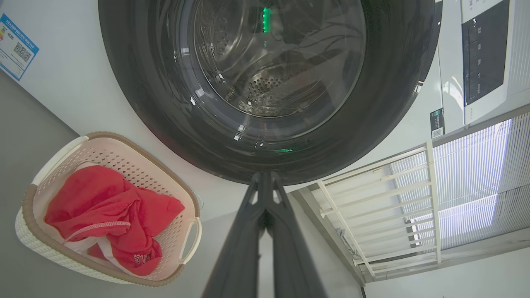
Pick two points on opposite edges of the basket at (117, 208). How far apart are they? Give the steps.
Actual span ≈ 23.1 cm
Endpoints: (80, 272), (149, 154)
Apparent span = √((149 − 80)² + (272 − 154)²) = 137 px
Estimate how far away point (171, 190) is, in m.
0.484
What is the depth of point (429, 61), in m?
0.286
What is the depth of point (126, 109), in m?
0.393
